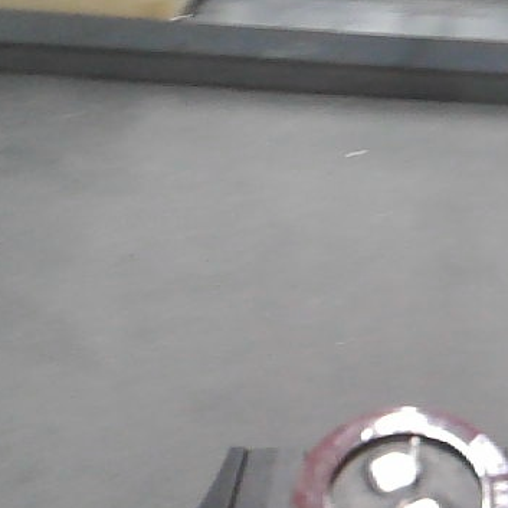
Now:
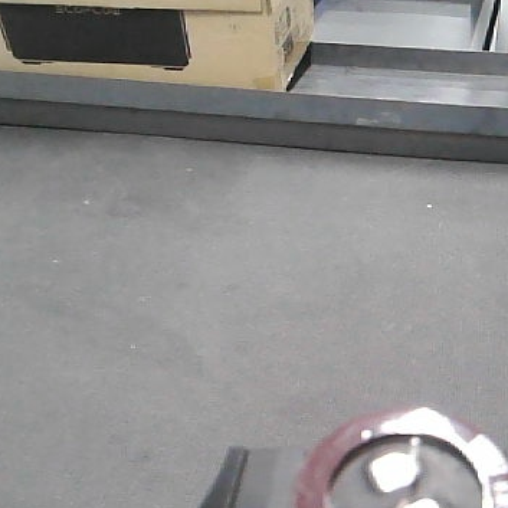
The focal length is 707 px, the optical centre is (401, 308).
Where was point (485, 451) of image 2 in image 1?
on the gripper
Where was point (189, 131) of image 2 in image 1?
[71, 67]
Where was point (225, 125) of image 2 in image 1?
[113, 60]
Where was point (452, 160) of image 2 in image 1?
[381, 98]
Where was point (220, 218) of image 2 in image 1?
[111, 173]
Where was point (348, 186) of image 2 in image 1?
[263, 131]
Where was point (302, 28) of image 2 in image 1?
out of view
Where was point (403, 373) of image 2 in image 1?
[333, 357]
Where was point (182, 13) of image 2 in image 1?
out of view
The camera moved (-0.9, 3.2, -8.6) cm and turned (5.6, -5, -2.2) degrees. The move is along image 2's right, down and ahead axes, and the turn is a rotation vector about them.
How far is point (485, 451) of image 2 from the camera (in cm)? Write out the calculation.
Match in image 1: it moves with the camera, so can't triangulate
Depth by eye ≈ 9.7 cm
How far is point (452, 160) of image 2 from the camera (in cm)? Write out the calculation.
Match in image 1: (381, 98)
Lens distortion: small
Without the rotation = (381, 98) rotated by (-5.6, 5, 2.2) degrees = (449, 172)
Disparity in y = 172 - 160 = 12 px
Pixels from centre = 172 - 308 = -136 px
Depth = (focal length * move down - pixels from centre * move ahead) / disparity = (707 * 3.2 - (-136) * (-8.6)) / 12 = (2262.4 - 1169.6) / 12 = 1092.8 / 12 = 91.1 cm
